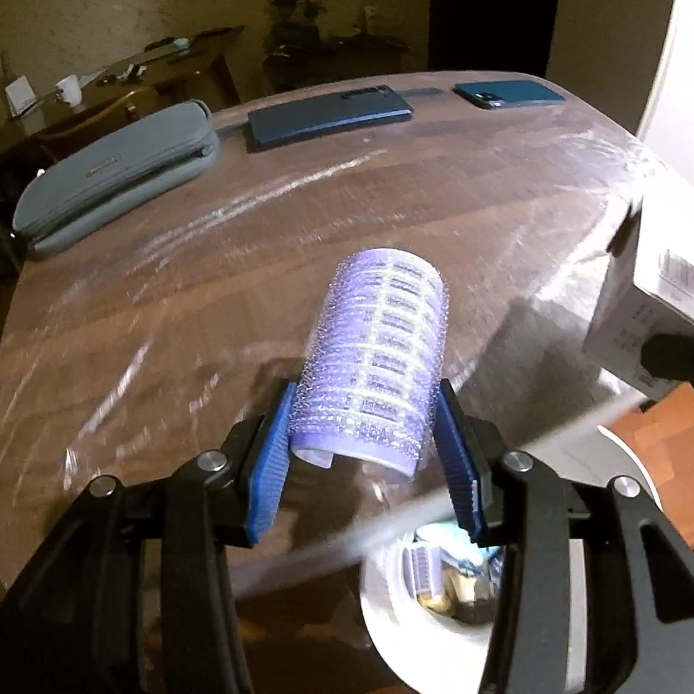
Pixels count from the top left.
<question>Point to a purple hair roller. (Use 'unknown' if it's out of view.)</question>
<answer>[376, 355]</answer>
